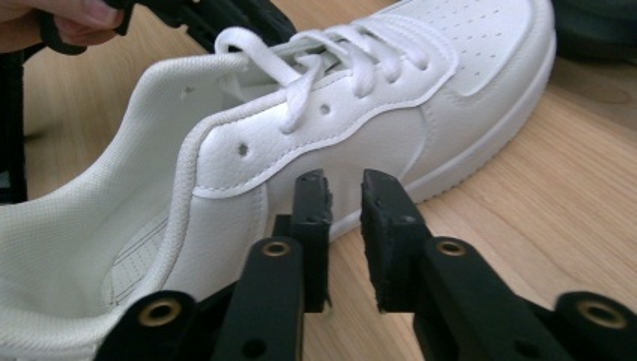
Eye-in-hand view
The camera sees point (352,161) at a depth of 10.7cm.
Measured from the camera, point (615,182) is 15.4cm away.
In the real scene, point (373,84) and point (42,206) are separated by 14.0cm, point to point.
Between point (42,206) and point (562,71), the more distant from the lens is point (562,71).
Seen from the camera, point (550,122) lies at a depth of 17.6cm.
